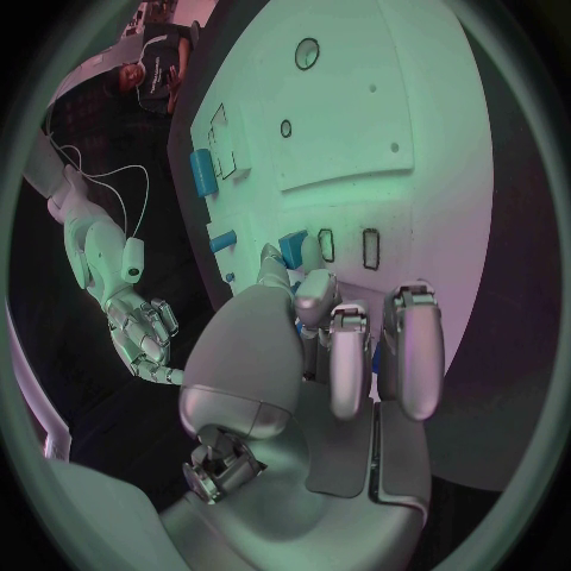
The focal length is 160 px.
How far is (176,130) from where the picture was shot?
11.65 inches

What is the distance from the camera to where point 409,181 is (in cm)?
7.5

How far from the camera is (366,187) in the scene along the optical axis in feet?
0.316

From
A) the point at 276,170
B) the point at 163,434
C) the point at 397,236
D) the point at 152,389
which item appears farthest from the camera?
the point at 152,389

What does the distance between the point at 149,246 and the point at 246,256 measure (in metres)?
0.996

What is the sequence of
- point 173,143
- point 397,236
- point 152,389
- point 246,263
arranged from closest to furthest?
point 397,236 < point 246,263 < point 173,143 < point 152,389

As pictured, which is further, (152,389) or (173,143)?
(152,389)

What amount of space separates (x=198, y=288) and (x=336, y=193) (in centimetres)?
111.2

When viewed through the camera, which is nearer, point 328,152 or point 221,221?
point 328,152

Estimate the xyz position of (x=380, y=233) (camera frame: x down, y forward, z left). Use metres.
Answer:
(-0.028, 0.097, -0.063)

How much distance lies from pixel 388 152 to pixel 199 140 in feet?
0.996

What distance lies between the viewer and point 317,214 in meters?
0.126

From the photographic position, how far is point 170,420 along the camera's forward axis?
1.791 ft

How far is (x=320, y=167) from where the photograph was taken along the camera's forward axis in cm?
10.6

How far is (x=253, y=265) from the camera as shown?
0.750 ft

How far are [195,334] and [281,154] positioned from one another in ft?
3.528

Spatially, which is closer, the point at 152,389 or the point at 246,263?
the point at 246,263

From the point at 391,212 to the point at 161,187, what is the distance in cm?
118.8

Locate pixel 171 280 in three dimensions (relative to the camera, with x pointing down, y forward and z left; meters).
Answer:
(-0.026, 0.898, 0.762)

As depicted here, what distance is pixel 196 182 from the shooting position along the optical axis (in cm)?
21.0

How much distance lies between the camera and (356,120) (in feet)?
0.249

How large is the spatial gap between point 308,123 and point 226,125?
0.105 m

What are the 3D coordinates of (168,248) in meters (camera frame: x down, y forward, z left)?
(-0.190, 0.853, 0.764)
